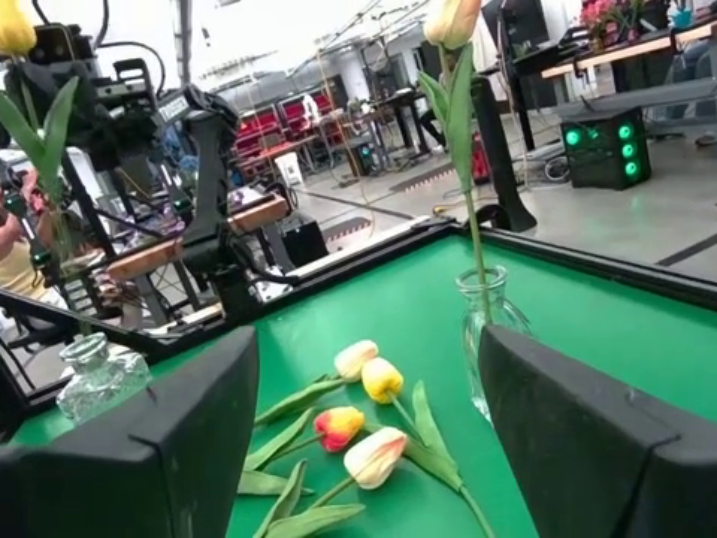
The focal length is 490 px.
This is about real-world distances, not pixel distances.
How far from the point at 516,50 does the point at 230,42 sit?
9.130 feet

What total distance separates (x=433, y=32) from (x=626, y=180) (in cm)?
343.4

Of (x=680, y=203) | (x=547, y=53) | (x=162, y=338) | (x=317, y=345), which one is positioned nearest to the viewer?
(x=317, y=345)

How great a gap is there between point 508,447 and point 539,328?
15.98 inches

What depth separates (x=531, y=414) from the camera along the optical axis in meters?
0.086

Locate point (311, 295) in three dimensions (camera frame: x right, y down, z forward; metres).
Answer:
(-0.077, 0.042, 0.773)

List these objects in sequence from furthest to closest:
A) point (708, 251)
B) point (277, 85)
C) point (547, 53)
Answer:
point (277, 85) → point (547, 53) → point (708, 251)

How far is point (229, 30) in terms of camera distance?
4.754 meters

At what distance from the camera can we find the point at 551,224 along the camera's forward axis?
313.3 centimetres

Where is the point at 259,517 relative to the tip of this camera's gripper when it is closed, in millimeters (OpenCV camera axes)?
(-75, 164, 237)

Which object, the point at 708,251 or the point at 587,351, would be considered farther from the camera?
the point at 708,251

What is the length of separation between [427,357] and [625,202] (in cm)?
305.4

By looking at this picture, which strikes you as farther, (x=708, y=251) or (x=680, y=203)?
(x=680, y=203)

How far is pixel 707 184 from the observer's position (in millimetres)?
2877

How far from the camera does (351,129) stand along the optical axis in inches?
216.41

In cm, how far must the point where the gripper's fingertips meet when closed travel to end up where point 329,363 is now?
44.6

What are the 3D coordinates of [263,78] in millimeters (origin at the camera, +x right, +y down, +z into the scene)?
(-1008, -2011, 4995)

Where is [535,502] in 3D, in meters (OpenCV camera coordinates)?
(0.031, 0.041, 0.086)

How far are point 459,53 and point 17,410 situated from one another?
74.5 centimetres

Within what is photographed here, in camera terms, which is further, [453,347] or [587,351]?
[453,347]

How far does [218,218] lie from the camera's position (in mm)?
700

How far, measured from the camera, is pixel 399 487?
1.112 feet

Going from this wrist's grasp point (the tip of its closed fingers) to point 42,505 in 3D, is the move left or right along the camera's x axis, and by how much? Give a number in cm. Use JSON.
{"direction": "left", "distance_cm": 2.6}

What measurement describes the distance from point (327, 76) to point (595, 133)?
2869mm

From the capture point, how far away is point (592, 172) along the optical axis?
3.472 metres

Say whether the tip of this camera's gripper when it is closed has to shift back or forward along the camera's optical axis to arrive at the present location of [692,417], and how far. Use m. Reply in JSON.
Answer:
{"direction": "back", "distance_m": 0.044}

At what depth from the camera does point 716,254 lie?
2.152 m
